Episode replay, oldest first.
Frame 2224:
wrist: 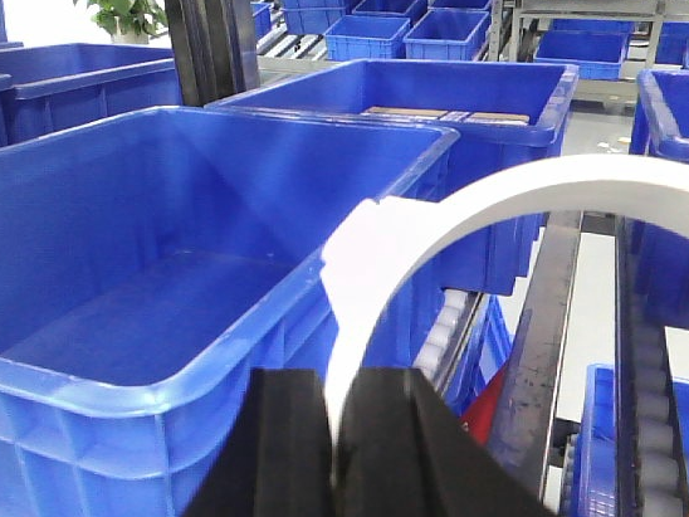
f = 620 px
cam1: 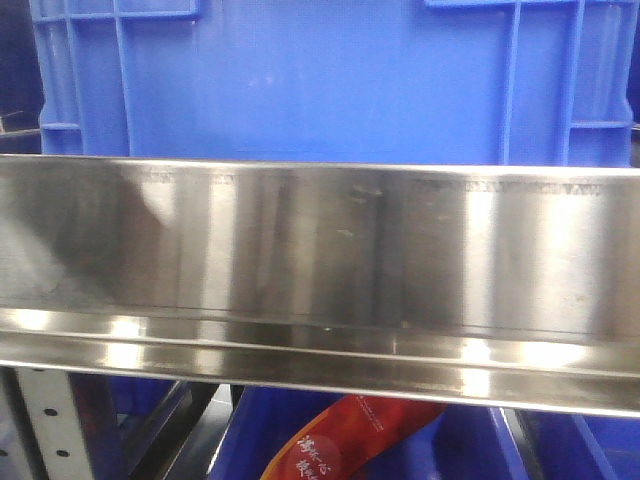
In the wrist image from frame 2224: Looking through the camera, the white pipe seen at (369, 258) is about 13 cm away.
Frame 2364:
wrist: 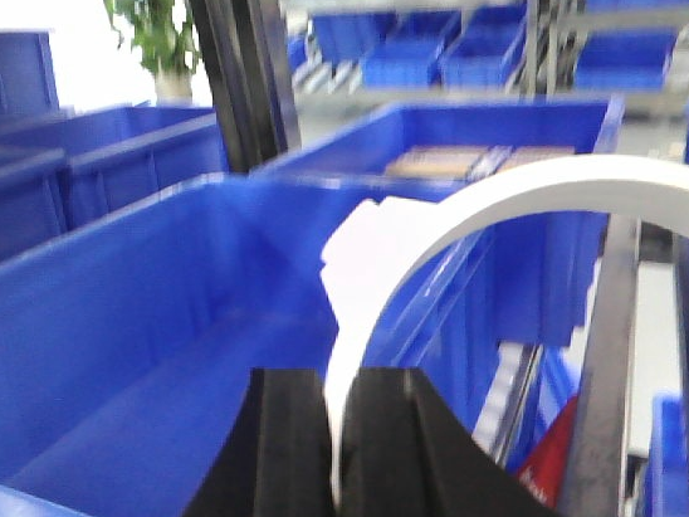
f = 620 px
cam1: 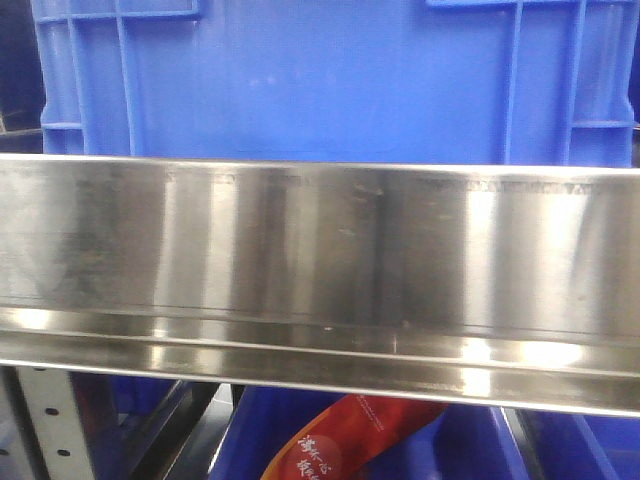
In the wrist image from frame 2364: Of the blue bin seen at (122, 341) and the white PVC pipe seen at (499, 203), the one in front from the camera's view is the white PVC pipe.
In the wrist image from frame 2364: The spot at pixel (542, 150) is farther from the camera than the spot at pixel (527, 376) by 34 cm.
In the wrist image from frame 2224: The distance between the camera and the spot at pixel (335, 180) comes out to 59 cm.
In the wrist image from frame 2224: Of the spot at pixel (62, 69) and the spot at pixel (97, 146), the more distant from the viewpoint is the spot at pixel (62, 69).
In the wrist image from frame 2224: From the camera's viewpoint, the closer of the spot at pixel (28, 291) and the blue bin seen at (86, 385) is the blue bin seen at (86, 385).
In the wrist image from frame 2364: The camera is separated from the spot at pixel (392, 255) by 13 cm.
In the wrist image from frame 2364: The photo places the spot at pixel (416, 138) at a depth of 104 cm.
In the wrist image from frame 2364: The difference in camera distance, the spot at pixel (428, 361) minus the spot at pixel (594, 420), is -9 cm.
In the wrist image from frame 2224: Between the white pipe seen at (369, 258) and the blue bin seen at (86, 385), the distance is 12 cm.
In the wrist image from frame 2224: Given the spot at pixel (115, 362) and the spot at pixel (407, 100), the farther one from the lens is the spot at pixel (407, 100).
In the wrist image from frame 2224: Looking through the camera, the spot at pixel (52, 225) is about 52 cm away.
